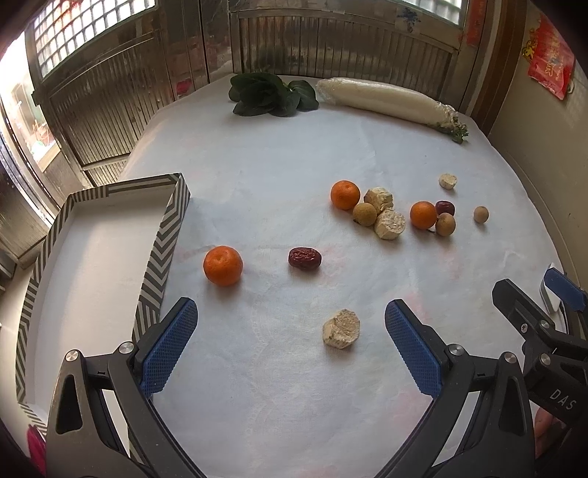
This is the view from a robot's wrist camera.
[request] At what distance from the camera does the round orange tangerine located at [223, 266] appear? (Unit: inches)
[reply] 6.9 inches
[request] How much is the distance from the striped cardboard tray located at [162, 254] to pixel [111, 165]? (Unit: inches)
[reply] 35.8 inches
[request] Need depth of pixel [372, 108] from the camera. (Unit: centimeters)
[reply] 38.2 centimeters
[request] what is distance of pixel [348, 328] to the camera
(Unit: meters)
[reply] 0.157 meters
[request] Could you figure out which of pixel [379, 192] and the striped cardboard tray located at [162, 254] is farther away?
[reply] pixel [379, 192]
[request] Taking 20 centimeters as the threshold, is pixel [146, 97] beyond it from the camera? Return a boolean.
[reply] true
